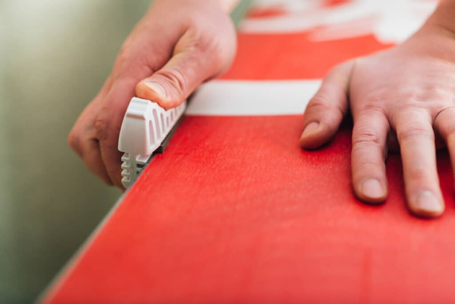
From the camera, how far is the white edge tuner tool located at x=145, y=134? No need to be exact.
About 13 in.
